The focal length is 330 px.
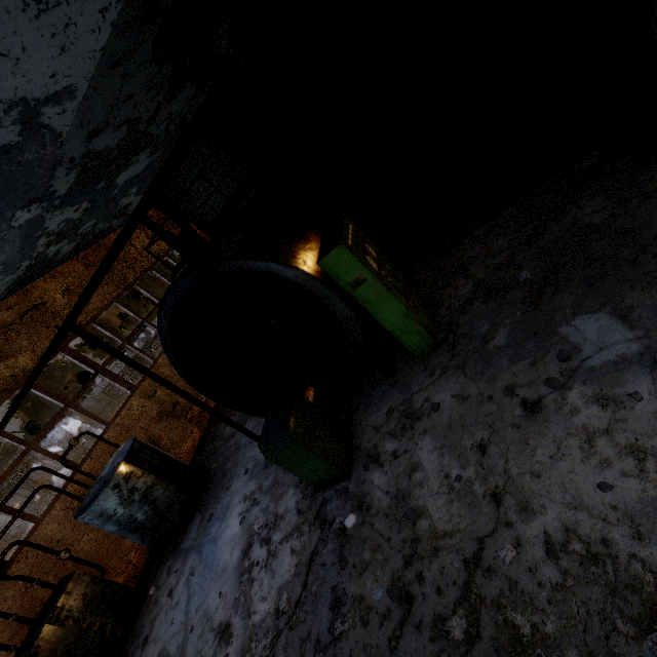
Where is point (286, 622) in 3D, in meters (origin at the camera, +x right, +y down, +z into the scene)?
(-0.54, 3.84, 4.29)

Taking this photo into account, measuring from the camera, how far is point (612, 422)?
10.1 feet

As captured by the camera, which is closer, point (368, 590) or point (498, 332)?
point (368, 590)

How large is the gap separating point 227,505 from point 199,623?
203 cm

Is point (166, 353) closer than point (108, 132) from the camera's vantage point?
Yes

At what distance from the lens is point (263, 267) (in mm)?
4762

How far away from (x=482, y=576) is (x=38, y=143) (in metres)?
9.08

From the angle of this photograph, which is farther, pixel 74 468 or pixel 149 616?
pixel 74 468

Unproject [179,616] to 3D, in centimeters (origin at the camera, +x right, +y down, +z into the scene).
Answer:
(-274, 528, 603)

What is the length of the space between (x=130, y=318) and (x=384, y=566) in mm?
34191

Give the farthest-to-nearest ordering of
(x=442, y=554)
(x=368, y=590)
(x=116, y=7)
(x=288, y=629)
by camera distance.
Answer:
(x=116, y=7) > (x=288, y=629) > (x=368, y=590) > (x=442, y=554)

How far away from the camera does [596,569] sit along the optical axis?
2.57 metres

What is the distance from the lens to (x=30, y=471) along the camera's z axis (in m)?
7.62

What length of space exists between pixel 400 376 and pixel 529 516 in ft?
9.36

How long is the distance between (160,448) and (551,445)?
1051cm

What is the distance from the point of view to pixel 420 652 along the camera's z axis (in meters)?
3.06

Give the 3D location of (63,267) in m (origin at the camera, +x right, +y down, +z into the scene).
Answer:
(-8.99, -2.07, 11.12)

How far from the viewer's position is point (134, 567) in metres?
8.23

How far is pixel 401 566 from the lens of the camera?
3.67 m

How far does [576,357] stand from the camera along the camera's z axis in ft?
12.2

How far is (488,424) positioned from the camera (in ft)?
13.1

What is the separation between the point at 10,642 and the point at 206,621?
4355 millimetres

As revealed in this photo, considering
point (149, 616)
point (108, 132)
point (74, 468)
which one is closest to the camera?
point (149, 616)
